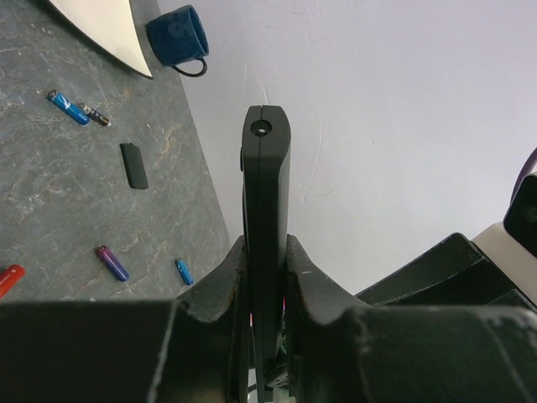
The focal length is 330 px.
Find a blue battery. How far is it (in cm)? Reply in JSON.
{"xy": [54, 96], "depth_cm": 30.1}
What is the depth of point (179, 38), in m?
0.58
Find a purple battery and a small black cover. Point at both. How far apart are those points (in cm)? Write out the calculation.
Purple battery: pixel (103, 252), depth ≈ 31.1 cm
Small black cover: pixel (131, 153), depth ≈ 41.3 cm
Gap in the image plane ≈ 11.1 cm
Depth gap = 41.3 - 31.1 = 10.2 cm
Distance = √(gap in the image plane² + depth gap²) = √(11.1² + 10.2²) = 15.1 cm
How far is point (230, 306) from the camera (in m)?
0.07
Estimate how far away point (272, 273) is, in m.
0.10
